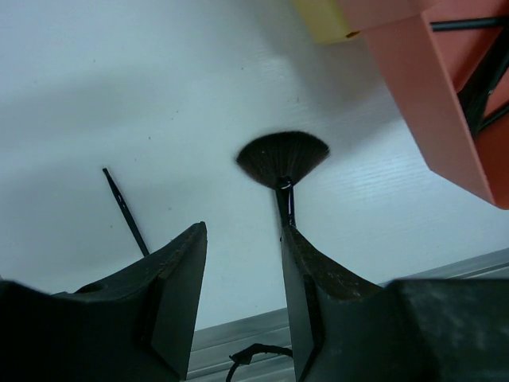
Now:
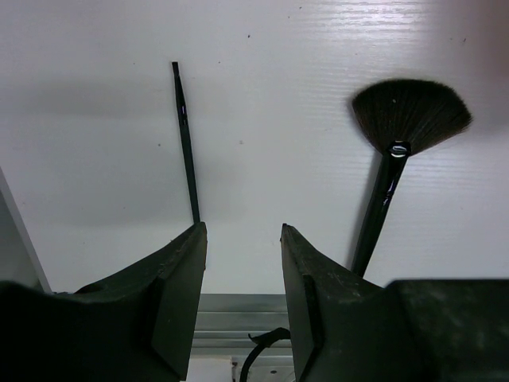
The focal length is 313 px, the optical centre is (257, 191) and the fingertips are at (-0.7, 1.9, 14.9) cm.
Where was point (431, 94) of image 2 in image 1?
[286, 140]
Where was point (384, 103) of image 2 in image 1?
[257, 154]
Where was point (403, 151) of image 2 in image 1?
[287, 183]
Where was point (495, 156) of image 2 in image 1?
[361, 166]
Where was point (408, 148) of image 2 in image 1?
[290, 180]
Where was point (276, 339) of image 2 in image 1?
[252, 353]
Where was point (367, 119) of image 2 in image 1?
[250, 168]
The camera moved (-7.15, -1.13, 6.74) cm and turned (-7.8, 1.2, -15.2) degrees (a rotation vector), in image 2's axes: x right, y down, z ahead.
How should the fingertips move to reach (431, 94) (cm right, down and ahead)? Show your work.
Match in image 1: (286, 140)
Lens distortion: small
Without the rotation = (286, 140) rotated by (7.8, -1.2, 15.2) degrees = (299, 105)
Disparity in x = 299 − 431 = -132 px
Pixels from centre = 299 − 257 = 42 px
Depth = (focal length × move right − pixels from centre × move ahead) ÷ disparity = (313 × (-7.15) − 42 × 6.74) ÷ (-132) = (-2237.95 − 283.08) ÷ (-132) = -2521.03 ÷ (-132) = 19.1 cm
Right of the camera ≈ 10.8 cm
Down from the camera ≈ -6.0 cm
Offset = (right, down, depth) − fingertips = (10.8, -6.0, 19.1) − (-0.7, 1.9, 14.9) = (11.5, -7.9, 4.2) cm
Between the fingers? no
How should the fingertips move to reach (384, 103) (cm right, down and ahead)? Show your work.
Match in image 1: (257, 154)
Lens distortion: small
Without the rotation = (257, 154) rotated by (7.8, -1.2, 15.2) degrees = (266, 111)
Disparity in x = 266 − 384 = -118 px
Pixels from centre = 266 − 257 = 9 px
Depth = (focal length × move right − pixels from centre × move ahead) ÷ disparity = (313 × (-7.15) − 9 × 6.74) ÷ (-118) = (-2237.95 − 60.66) ÷ (-118) = -2298.61 ÷ (-118) = 19.5 cm
Right of the camera = (x − centre x) × depth ÷ focal length = (384 − 257) × 19.5 ÷ 313 = 7.9 cm
Down from the camera = (y − centre y) × depth ÷ focal length = (103 − 191) × 19.5 ÷ 313 = -5.5 cm
Offset = (right, down, depth) − fingertips = (7.9, -5.5, 19.5) − (-0.7, 1.9, 14.9) = (8.6, -7.4, 4.6) cm
Between the fingers? no
